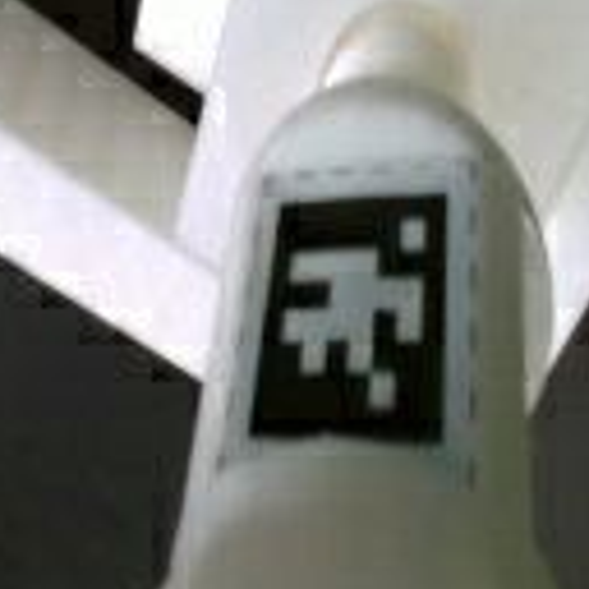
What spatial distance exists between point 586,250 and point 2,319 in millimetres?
166

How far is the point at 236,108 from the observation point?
0.13 m

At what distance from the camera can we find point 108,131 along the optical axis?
173 mm

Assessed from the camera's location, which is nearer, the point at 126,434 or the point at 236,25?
the point at 236,25

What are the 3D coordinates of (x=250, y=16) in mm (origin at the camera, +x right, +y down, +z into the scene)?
(-7, -26, 123)

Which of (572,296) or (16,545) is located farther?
(16,545)

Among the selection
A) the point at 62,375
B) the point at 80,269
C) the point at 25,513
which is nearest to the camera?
the point at 80,269

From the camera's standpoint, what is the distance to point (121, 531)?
25.5 centimetres

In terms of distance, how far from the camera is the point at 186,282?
6.63 inches

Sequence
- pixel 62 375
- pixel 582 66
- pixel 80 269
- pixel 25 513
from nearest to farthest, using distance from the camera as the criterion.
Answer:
pixel 582 66, pixel 80 269, pixel 62 375, pixel 25 513

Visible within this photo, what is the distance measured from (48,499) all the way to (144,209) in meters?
0.11

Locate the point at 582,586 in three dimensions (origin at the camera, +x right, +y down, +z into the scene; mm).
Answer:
(99, 57, 254)

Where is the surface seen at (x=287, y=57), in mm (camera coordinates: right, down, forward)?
(-1, -23, 126)

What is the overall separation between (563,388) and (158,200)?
12.8 cm

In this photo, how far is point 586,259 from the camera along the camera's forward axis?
0.17 metres

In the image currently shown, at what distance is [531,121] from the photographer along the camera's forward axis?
125 millimetres

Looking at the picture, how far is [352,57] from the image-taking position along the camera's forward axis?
0.392 feet

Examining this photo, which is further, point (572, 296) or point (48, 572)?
point (48, 572)

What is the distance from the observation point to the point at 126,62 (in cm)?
18.9

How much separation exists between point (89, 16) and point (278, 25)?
0.265ft

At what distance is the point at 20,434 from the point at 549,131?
18.2 centimetres

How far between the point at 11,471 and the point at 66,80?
10.4 centimetres

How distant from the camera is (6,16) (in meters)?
0.18
